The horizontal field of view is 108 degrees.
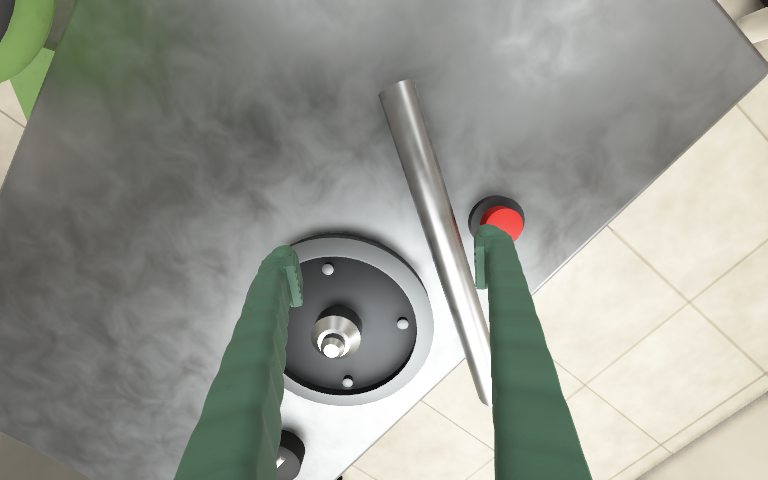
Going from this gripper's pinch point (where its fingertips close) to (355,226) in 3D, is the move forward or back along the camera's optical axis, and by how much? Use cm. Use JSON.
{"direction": "forward", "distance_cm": 15.9}

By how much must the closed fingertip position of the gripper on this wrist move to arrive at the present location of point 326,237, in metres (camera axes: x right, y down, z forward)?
(-0.079, -0.018, 0.142)

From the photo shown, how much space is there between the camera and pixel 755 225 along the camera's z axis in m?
1.167

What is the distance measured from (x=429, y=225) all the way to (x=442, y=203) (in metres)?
0.031

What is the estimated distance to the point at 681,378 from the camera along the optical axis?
137.8 centimetres

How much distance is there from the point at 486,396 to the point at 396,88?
436 millimetres

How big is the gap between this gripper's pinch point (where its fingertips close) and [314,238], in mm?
176

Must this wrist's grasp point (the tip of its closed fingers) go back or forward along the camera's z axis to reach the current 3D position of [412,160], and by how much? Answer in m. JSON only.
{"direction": "forward", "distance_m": 0.093}

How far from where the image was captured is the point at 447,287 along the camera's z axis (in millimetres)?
374

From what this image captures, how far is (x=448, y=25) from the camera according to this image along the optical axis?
0.324 meters

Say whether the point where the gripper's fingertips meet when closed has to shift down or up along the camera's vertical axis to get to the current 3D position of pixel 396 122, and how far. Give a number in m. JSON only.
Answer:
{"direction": "up", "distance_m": 0.148}

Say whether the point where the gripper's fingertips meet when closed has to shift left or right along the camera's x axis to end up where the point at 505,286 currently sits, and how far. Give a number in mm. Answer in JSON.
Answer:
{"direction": "right", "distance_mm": 57}

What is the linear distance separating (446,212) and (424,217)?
27 millimetres

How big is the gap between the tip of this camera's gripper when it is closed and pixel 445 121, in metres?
0.216

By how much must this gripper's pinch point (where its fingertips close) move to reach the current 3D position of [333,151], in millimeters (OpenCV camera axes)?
(-68, -130, 133)

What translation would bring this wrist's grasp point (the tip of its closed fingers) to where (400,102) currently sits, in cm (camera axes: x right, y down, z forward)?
(1.6, -16.6, 7.5)

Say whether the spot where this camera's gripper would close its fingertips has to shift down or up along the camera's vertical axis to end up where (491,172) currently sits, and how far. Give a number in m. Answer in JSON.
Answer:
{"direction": "up", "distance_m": 0.103}

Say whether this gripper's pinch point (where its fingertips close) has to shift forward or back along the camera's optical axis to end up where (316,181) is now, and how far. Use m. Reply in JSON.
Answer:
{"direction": "forward", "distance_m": 0.144}

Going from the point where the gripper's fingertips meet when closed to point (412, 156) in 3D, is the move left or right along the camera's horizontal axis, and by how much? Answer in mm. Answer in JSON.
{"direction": "right", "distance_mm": 31}

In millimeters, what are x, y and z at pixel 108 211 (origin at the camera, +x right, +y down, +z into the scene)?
(-390, -40, 396)
